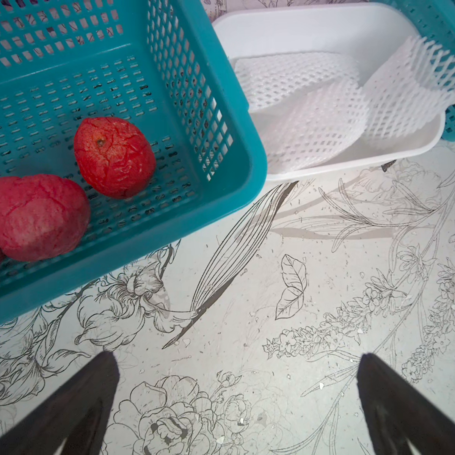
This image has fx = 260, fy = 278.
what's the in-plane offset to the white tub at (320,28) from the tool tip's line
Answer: right by 3.7 inches / up by 5.6 inches
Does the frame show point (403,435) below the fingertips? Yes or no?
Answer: yes
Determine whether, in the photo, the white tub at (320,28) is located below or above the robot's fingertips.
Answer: above
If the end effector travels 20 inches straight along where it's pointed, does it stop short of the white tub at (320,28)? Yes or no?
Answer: no
